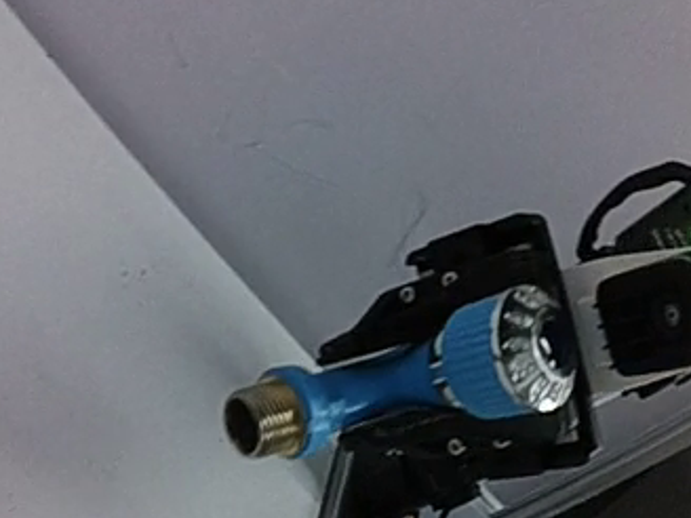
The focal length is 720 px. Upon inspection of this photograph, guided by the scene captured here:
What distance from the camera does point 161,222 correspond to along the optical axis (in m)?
0.76

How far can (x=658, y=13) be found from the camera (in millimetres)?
665

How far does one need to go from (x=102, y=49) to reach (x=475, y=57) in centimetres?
41.9

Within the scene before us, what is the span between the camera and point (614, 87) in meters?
0.70

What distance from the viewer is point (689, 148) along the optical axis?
2.341 feet

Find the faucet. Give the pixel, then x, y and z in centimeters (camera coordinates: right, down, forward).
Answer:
[399, 380], at (1.6, 3.7, 21.8)

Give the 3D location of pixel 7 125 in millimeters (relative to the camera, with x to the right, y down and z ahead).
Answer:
(-328, -132, 638)

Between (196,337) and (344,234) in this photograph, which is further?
(344,234)

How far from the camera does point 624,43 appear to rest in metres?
0.68

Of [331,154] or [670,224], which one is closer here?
[670,224]

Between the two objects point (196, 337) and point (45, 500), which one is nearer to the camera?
point (45, 500)

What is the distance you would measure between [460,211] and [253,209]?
23.6cm

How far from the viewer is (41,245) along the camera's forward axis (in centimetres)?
59.5

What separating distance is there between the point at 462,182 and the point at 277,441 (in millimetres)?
612

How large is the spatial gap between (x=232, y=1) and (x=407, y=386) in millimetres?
624

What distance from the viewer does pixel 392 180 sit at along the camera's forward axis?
79.0 centimetres

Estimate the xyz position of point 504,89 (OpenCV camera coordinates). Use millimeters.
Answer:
(164, -180, 728)

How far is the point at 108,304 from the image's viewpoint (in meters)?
0.63
